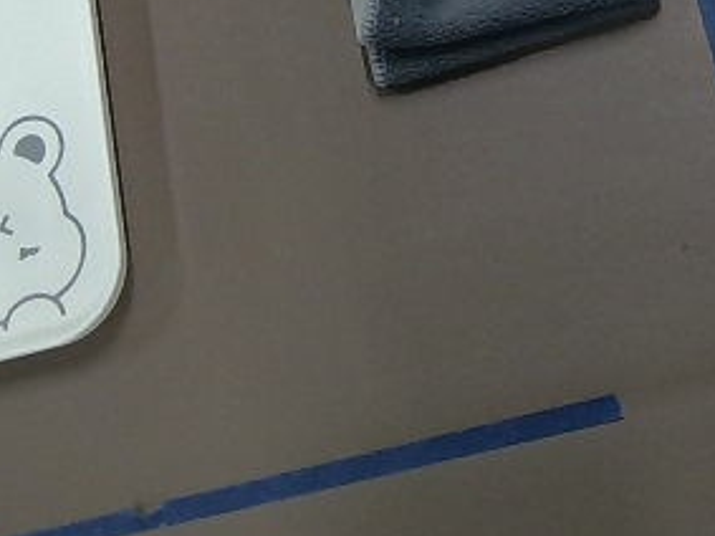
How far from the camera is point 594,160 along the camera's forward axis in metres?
0.449

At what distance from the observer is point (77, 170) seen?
20.47 inches

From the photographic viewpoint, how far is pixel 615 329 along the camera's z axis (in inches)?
17.26

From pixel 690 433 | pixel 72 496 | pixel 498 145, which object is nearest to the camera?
pixel 690 433

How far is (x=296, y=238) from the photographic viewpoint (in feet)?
1.593

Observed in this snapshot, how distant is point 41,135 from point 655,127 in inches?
10.44

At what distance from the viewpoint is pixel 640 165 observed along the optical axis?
443 mm

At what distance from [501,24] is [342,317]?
13.3cm

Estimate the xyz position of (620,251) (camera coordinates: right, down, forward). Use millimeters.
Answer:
(100, -6, 441)

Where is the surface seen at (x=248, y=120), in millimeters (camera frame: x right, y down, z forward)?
(-46, -63, 501)

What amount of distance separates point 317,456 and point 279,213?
98 mm

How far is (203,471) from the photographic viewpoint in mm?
485

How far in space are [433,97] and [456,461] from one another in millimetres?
144

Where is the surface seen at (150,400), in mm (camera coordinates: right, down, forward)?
(-82, 52, 497)

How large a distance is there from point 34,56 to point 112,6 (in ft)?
0.134

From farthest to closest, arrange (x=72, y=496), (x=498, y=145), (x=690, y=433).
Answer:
(x=72, y=496) > (x=498, y=145) > (x=690, y=433)

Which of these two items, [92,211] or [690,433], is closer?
[690,433]

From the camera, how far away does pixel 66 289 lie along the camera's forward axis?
0.513 metres

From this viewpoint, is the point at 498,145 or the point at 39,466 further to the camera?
the point at 39,466

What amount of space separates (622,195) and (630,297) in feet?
0.129

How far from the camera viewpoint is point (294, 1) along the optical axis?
50.2 centimetres

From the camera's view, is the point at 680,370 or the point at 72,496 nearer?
the point at 680,370

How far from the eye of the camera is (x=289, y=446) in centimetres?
47.5
